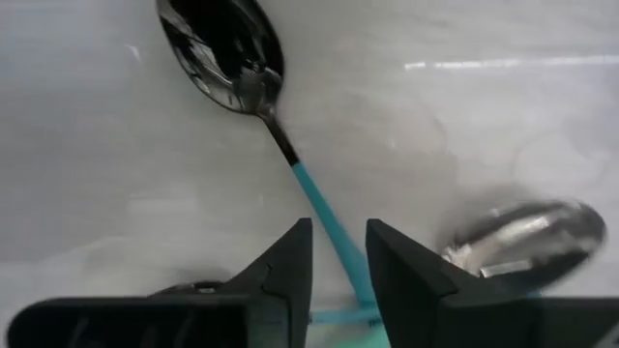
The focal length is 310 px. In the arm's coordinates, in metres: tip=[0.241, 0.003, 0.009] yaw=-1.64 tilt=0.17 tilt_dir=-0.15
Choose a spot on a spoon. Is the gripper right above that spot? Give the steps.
Spoon: pixel (319, 203)
Going straight down, the gripper lands at: (334, 210)
Offset right in the picture ≈ -0.007 m
Offset up in the picture ≈ 0.004 m
Picture right, in the arm's axes = (cos(yaw), sin(yaw)) = (cos(-1.64), sin(-1.64)) = (-0.069, -0.998)
Picture up, in the arm's axes = (-sin(yaw), cos(yaw)) = (0.998, -0.069)
Move = offset right × picture right + offset up × picture up = -0.007 × (-0.069, -0.998) + 0.004 × (0.998, -0.069) = (0.004, 0.007) m
Target = tip + move = (0.241, 0.003) + (0.004, 0.007) = (0.245, 0.010) m
Length of the move = √(0.004² + 0.007²) = 0.008 m
Lined up (within 0.02 m)? 0.008 < 0.02, so yes
